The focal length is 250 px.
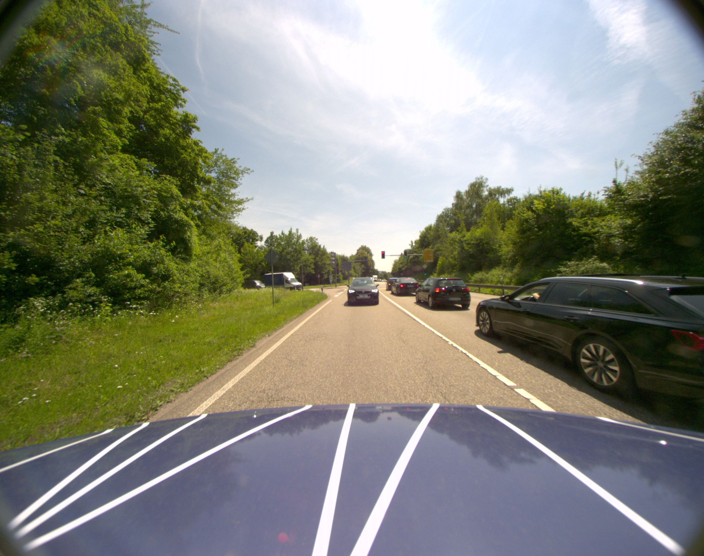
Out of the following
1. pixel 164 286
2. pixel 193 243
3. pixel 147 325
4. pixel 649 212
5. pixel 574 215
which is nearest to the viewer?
pixel 147 325

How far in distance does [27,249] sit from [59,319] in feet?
5.39

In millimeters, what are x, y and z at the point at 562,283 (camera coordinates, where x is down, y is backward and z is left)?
(184, -15962, -13506)

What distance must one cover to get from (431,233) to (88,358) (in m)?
61.3

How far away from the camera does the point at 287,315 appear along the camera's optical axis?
1117 cm

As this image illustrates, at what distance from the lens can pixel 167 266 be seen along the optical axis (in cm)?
885

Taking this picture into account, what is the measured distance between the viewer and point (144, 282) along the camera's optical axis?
8.27m

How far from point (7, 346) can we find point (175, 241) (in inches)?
268

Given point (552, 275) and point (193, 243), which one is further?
point (552, 275)

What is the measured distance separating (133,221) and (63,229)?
2542mm

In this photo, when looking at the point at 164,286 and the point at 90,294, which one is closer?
the point at 90,294

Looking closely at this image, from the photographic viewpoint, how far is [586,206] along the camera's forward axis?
1780 centimetres

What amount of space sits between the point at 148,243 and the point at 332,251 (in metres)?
31.6

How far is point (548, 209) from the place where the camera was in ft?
62.0

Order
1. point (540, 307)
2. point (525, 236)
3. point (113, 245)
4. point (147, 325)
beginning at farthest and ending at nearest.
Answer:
point (525, 236) → point (147, 325) → point (113, 245) → point (540, 307)

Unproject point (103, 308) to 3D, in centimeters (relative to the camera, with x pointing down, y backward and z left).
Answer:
(82, -733, 740)

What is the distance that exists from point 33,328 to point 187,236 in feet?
21.9

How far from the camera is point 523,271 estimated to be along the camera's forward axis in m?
22.1

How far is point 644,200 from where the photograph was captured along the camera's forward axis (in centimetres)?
1141

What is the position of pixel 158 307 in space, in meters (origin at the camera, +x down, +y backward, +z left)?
(0.92, -8.42, 6.65)

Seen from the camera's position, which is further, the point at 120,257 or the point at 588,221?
the point at 588,221

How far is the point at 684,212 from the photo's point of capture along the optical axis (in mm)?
10028

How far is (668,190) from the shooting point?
10.8m
